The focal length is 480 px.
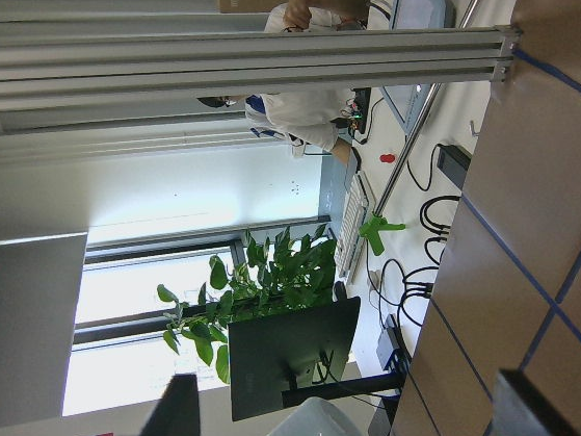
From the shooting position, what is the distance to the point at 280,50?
525 mm

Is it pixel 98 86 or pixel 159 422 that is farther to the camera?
pixel 98 86

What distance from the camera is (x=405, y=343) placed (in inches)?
48.01

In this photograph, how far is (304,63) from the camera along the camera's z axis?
21.10 inches

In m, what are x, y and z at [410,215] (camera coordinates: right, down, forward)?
(0.279, -0.005, 1.111)

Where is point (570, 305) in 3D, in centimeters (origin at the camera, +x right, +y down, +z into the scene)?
(33.2, 10.4, 55.9)

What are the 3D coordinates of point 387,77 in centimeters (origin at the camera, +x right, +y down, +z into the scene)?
(11.6, -16.8, 56.7)

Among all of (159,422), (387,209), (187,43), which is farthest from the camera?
(387,209)

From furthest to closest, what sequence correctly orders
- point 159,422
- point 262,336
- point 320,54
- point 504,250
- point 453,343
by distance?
point 262,336 > point 453,343 > point 504,250 > point 320,54 > point 159,422

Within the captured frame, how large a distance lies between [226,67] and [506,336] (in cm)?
53.9

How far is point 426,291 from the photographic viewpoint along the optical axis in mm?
1003

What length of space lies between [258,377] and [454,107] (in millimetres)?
795

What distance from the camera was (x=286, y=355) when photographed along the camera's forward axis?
1189 millimetres

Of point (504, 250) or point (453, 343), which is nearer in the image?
point (504, 250)

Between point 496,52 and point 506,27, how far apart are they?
0.105 feet

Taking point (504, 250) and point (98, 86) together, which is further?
point (504, 250)

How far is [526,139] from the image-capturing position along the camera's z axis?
594 millimetres

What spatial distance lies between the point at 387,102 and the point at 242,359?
69.4 cm

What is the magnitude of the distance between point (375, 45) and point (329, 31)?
0.055 metres

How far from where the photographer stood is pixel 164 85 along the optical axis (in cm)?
52.1

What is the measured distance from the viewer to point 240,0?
2.688 metres

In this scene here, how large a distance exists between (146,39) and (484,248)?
1.787 feet

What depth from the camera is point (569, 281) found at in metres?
0.556
